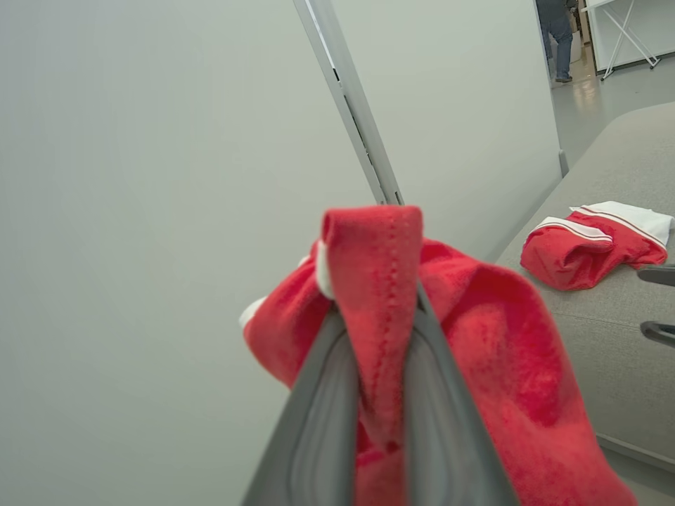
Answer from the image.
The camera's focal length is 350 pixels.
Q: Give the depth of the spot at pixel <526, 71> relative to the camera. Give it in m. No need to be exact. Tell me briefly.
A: It's about 1.14 m away.
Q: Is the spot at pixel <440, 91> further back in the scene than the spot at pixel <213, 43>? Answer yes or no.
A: Yes.
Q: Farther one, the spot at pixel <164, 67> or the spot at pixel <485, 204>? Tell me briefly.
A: The spot at pixel <485, 204> is further away.
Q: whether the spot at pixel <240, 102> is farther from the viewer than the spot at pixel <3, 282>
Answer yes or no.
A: Yes.
